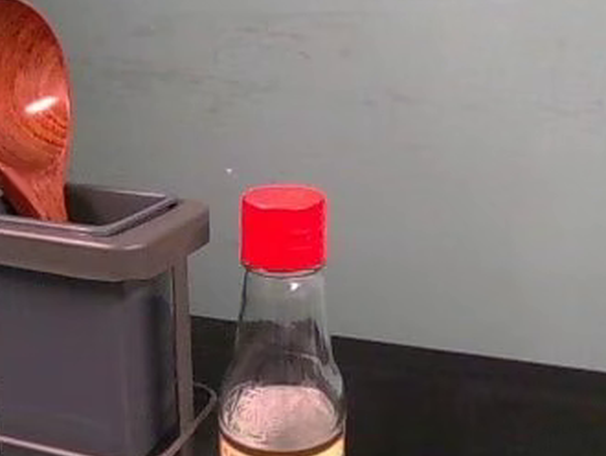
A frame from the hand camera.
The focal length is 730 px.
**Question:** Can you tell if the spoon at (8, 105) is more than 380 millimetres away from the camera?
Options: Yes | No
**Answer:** No

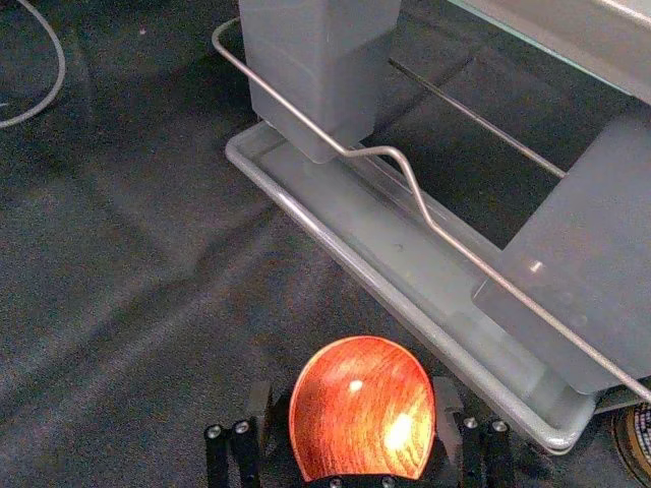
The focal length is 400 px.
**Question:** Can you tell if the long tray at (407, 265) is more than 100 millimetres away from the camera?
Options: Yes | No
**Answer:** Yes

